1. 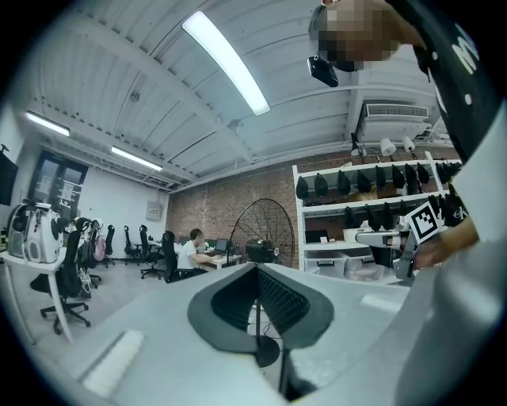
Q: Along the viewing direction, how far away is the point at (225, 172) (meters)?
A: About 2.60 meters
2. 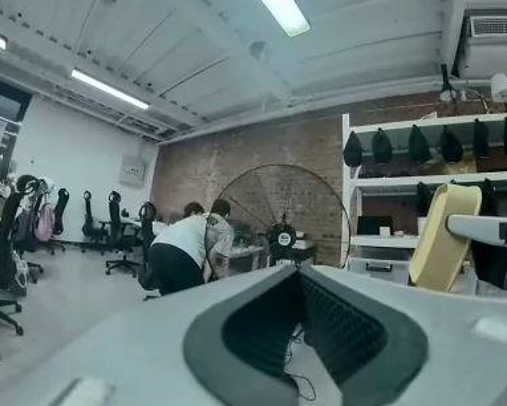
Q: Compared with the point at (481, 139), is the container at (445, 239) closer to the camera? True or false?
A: True
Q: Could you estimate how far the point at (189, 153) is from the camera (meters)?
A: About 3.73 meters
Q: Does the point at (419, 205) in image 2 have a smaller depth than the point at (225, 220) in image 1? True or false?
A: True
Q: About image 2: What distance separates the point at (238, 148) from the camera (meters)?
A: About 2.93 meters
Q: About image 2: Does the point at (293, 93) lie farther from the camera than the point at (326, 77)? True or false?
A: True
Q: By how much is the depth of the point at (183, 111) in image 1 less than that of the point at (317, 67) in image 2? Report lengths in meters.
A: 0.48 meters
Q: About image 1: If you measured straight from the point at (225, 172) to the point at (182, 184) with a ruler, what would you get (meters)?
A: About 1.89 meters
